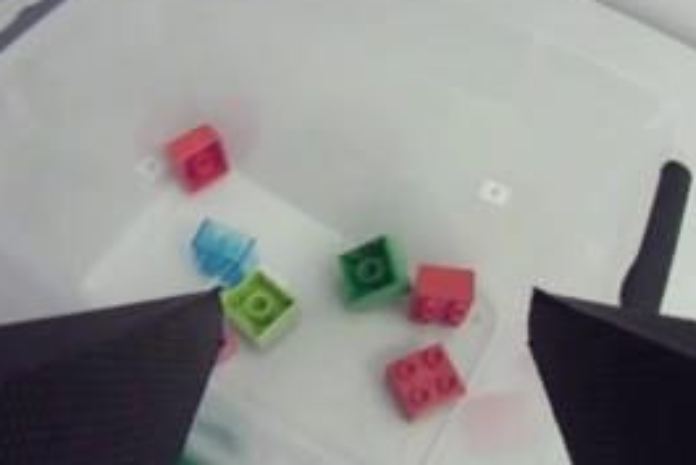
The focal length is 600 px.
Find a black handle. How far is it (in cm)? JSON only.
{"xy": [650, 271], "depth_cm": 16.1}
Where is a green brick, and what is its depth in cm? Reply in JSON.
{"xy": [374, 271], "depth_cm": 32.8}
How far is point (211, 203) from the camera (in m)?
0.371
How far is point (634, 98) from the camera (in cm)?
21.7
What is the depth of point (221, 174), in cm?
37.9
